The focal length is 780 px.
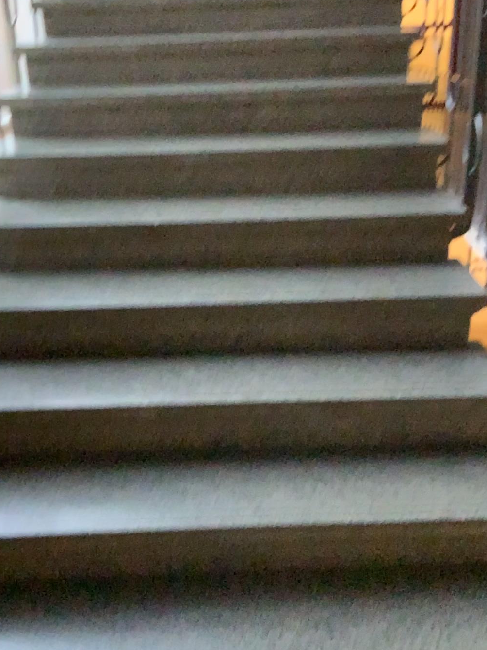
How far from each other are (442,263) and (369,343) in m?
0.40

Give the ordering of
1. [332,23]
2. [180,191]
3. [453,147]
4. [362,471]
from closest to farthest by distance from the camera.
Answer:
[362,471]
[453,147]
[180,191]
[332,23]

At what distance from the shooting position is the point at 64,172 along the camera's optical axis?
8.89 feet

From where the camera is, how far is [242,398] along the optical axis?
2007mm

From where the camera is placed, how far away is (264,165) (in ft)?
8.87

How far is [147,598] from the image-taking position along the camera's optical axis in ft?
5.78

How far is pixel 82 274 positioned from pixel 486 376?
4.08 ft

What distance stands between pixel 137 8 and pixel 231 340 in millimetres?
1795

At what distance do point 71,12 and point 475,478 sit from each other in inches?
106

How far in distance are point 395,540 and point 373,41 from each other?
205 centimetres

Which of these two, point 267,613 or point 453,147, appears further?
point 453,147

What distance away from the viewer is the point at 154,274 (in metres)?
2.44

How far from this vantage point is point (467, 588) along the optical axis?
177 centimetres

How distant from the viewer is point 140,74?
3139mm

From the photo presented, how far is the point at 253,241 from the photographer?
2503 mm

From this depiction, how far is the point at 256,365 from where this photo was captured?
217 cm

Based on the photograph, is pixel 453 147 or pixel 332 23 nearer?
pixel 453 147

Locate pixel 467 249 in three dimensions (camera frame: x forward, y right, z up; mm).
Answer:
(2409, 689, 232)

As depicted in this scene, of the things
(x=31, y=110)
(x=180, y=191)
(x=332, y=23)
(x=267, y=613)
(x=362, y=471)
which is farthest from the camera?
(x=332, y=23)

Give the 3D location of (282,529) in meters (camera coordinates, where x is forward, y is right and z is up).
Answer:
(1.79, 0.09, -0.47)

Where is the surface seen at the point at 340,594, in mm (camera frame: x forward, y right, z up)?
(1765, 221, -614)

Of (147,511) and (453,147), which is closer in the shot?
(147,511)

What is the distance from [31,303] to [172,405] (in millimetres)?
582
